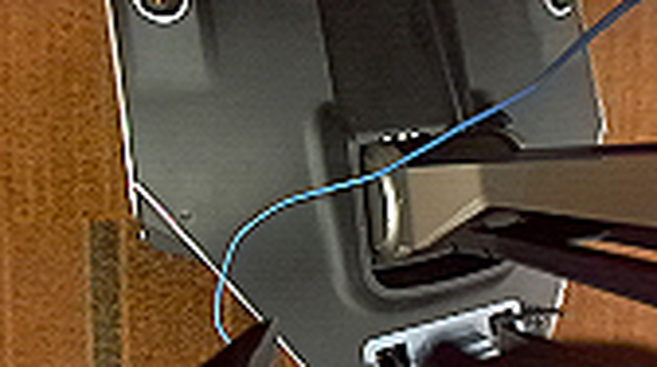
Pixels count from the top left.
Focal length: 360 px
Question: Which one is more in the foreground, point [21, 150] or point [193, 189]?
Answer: point [193, 189]

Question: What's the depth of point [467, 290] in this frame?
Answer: 0.448 metres

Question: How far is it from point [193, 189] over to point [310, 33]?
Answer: 0.227 metres

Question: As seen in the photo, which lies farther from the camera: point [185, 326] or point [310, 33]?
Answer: point [185, 326]

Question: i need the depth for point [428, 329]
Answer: 0.429 metres

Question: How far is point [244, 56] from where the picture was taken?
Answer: 0.404 metres

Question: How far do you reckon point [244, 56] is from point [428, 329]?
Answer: 0.389 metres

